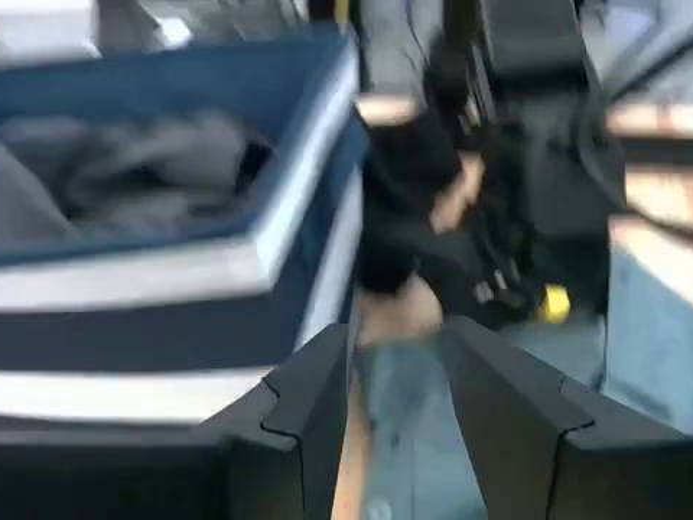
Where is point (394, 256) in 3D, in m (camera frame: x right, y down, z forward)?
(0.047, -0.003, 0.453)

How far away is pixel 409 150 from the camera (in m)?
0.519

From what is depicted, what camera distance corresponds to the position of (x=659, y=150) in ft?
1.911

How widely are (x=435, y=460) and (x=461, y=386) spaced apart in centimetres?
29.4

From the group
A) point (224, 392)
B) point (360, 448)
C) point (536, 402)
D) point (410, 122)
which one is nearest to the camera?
point (536, 402)

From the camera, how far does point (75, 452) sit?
3.5 cm

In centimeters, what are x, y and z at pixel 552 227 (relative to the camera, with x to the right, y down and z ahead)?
(12.5, -2.0, 28.2)

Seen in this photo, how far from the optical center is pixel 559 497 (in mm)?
60

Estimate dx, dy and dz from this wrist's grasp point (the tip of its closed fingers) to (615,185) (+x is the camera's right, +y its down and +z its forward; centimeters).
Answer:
(15.5, -6.6, 17.7)

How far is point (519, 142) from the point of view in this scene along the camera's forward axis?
0.991ft

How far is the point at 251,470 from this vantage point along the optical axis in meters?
0.044

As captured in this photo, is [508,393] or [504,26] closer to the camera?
[508,393]

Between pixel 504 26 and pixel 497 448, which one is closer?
pixel 497 448

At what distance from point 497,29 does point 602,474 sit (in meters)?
0.344

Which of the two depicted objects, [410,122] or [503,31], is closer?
[503,31]

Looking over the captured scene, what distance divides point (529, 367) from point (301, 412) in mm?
40

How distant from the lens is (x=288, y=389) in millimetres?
71

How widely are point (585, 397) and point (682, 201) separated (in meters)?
0.596

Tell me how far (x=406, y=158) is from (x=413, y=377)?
0.243 metres

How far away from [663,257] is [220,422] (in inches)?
21.43

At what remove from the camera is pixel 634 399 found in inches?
12.82

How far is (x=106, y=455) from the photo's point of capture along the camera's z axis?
0.114 ft

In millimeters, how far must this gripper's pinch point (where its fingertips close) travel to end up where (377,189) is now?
389

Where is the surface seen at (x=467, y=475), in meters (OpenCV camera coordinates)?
(0.090, 0.161, 0.344)

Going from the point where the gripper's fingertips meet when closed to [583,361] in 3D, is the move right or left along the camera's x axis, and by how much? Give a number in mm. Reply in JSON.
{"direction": "right", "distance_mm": 161}

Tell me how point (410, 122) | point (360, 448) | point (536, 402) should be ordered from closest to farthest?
point (536, 402), point (360, 448), point (410, 122)

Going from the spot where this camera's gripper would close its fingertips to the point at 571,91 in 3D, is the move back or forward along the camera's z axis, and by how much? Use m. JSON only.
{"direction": "forward", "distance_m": 0.210}
